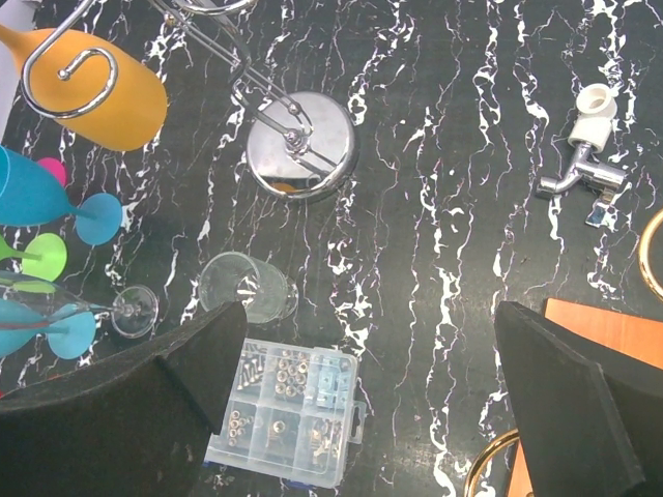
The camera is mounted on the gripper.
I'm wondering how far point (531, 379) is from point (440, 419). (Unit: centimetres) 39.7 centimetres
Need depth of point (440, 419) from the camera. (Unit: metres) 0.471 metres
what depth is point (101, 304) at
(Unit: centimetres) 63.0 centimetres
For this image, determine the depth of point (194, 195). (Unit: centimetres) 62.0 centimetres
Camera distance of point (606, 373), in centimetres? 7.8 centimetres
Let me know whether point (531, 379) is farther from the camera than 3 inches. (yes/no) Yes
